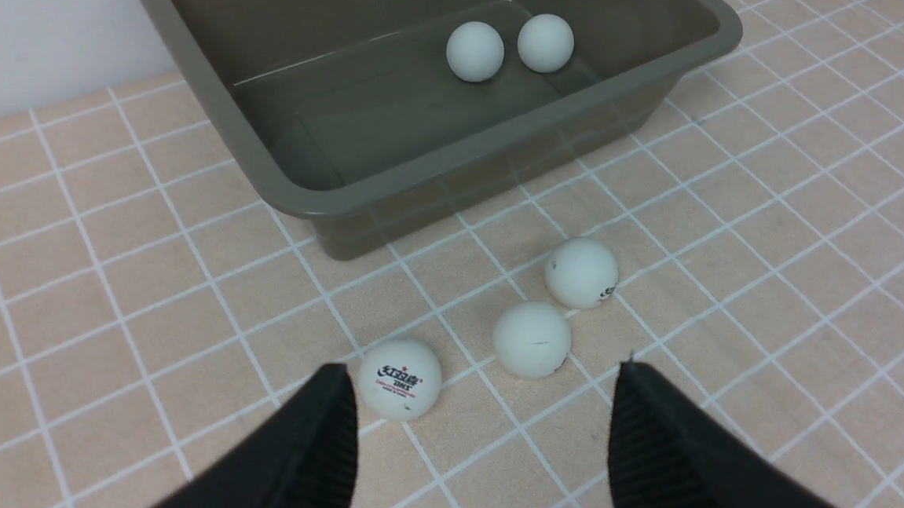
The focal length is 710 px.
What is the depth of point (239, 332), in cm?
36.2
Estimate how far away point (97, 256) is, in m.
0.382
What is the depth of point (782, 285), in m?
0.422
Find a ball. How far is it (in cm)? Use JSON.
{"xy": [532, 335], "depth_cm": 33.8}
